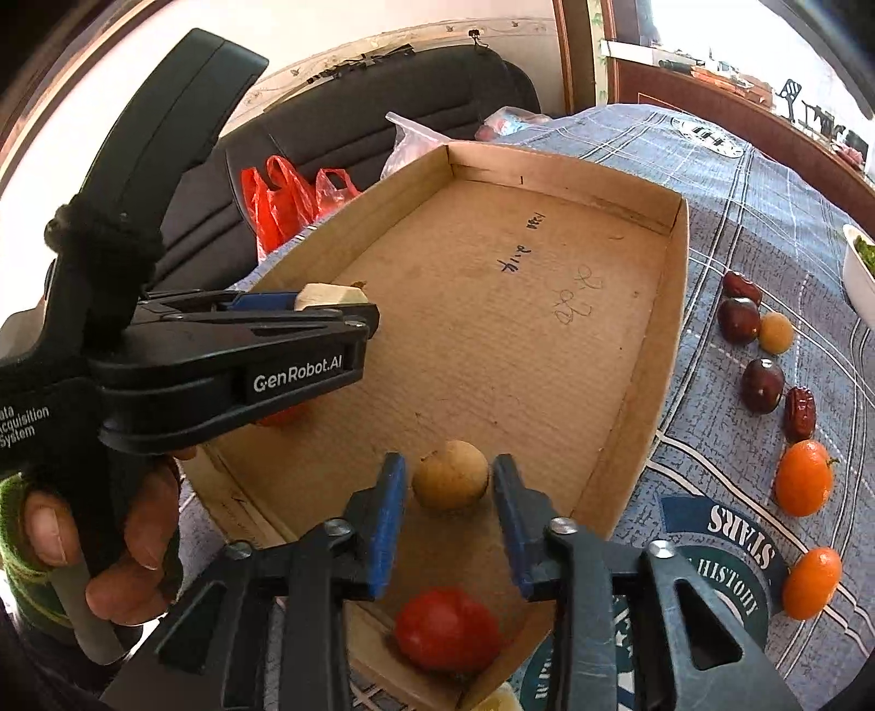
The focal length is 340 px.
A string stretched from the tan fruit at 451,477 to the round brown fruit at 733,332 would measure 17.0cm.
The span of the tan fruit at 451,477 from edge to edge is 2.8cm.
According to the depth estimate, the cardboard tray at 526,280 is 18.2cm from the camera.
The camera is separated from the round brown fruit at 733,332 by 13.4cm.
